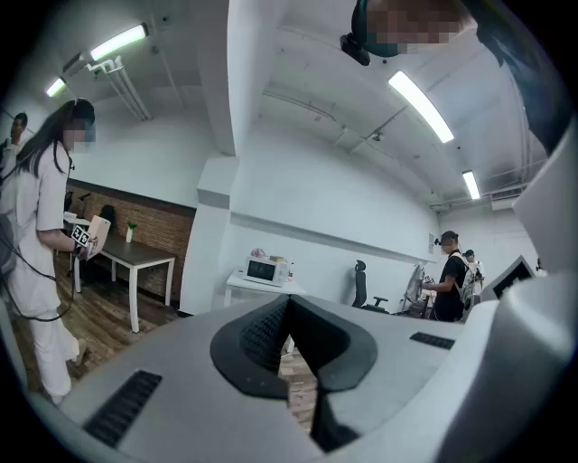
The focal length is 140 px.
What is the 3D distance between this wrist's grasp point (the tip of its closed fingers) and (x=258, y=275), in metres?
1.310

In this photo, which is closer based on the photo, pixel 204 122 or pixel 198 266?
pixel 198 266

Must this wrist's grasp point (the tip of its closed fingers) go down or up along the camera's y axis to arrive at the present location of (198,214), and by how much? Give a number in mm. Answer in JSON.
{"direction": "up", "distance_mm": 232}

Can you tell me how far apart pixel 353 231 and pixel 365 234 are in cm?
25.9

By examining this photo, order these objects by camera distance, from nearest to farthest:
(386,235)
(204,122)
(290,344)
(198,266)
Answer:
(290,344) < (198,266) < (204,122) < (386,235)

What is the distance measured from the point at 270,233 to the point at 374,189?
6.700 feet

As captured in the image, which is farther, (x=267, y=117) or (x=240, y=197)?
(x=267, y=117)

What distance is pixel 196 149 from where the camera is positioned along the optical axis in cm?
157.1

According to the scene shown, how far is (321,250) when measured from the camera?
2010 millimetres

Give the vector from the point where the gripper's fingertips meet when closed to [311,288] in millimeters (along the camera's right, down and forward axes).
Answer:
(328, 818, 1800)

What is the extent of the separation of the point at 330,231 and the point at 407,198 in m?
2.362

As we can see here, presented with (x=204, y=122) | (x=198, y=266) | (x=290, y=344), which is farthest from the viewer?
(x=204, y=122)

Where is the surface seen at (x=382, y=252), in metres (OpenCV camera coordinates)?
(1.815, 0.451, 2.302)

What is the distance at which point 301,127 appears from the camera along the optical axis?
6.417ft

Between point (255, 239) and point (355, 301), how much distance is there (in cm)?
175.5

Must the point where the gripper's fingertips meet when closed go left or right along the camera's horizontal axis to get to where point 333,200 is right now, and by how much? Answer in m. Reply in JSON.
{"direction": "right", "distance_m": 0.676}

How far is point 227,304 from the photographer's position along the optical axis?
3.696ft

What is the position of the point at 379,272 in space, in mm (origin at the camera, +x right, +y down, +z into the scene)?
(1752, 831, 2260)

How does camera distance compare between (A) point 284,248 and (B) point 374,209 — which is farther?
(B) point 374,209

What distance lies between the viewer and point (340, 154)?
2114 mm

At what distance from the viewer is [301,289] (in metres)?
1.384

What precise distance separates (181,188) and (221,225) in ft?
2.615

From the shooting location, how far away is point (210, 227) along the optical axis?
1.499 meters

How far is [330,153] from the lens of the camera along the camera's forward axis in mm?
2055

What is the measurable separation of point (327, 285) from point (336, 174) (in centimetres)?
177.3

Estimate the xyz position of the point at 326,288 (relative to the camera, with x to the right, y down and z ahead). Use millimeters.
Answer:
(589, 910, 1971)

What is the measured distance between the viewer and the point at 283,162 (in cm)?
182.8
